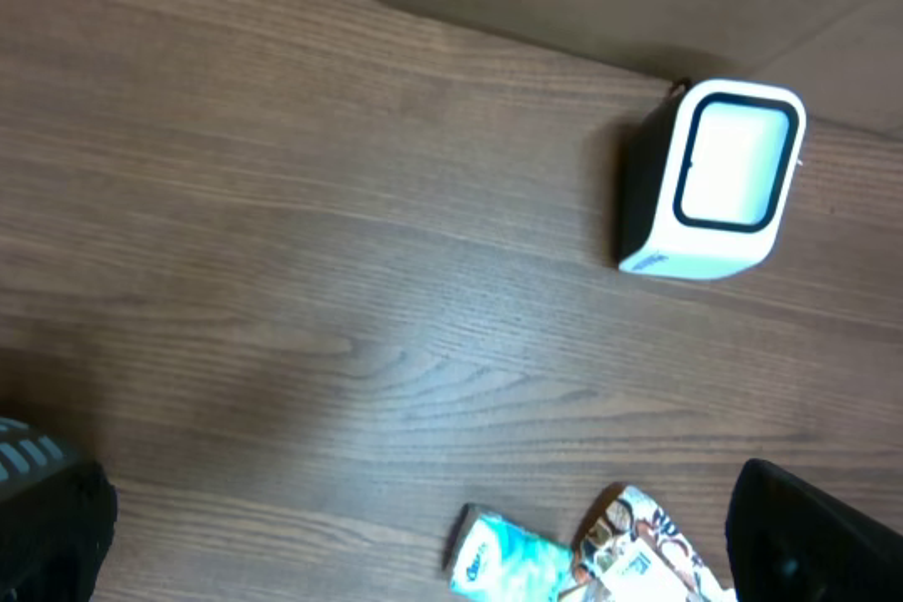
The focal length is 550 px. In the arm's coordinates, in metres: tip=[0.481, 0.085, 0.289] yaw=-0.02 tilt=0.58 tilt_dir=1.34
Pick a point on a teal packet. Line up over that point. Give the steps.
Teal packet: at (512, 567)
Going straight down, the gripper lands at: (334, 394)
Error right in the picture ≈ 0.119 m
Error up in the picture ≈ -0.114 m
Picture right, in the arm's axes = (cos(yaw), sin(yaw)) = (cos(-0.02), sin(-0.02)) = (1.000, -0.020)
Picture up, in the arm's axes = (-sin(yaw), cos(yaw)) = (0.020, 1.000)
Move = error right × picture right + error up × picture up = 0.119 × (1.000, -0.020) + (-0.114) × (0.020, 1.000) = (0.117, -0.116) m
Goal = tip + move = (0.481, 0.085) + (0.117, -0.116) = (0.598, -0.031) m
Distance to move = √(0.117² + (-0.116)²) = 0.165 m
Lined up before the move (within 0.02 m)? 0.165 ≥ 0.02, so no
